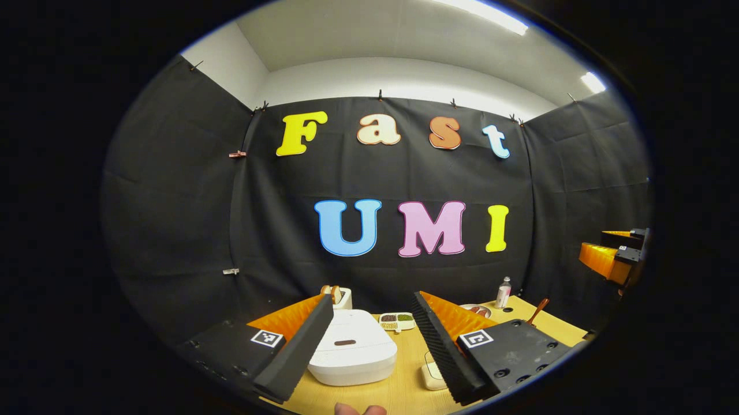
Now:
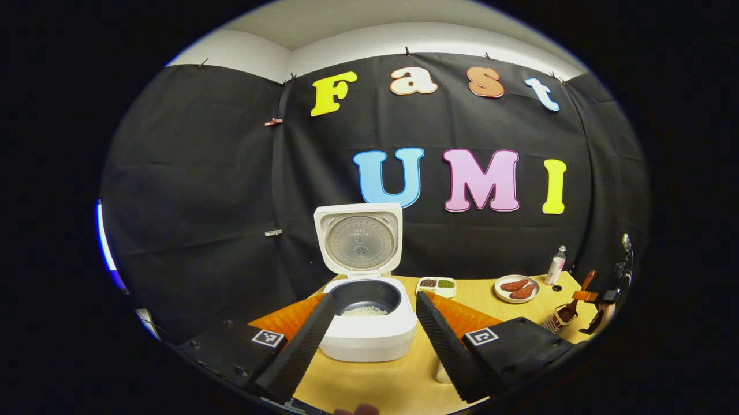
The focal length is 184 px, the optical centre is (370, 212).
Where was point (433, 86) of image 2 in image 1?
[396, 137]
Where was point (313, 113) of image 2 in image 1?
[278, 152]
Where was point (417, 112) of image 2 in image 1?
[379, 163]
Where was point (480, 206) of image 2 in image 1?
[430, 251]
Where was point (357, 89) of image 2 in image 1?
[325, 132]
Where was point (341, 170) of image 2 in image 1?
[301, 216]
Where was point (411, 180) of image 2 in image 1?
[368, 230]
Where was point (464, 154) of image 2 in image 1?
[417, 206]
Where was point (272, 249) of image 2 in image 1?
[230, 287]
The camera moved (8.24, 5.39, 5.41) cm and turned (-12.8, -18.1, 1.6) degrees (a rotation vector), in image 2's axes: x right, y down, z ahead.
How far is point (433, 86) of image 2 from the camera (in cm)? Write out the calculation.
In image 1: (396, 137)
Lens distortion: too large to triangulate
Depth by eye ≈ 67.1 cm
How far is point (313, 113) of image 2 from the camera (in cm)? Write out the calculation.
In image 1: (278, 152)
Lens distortion: too large to triangulate
Depth by eye ≈ 88.8 cm
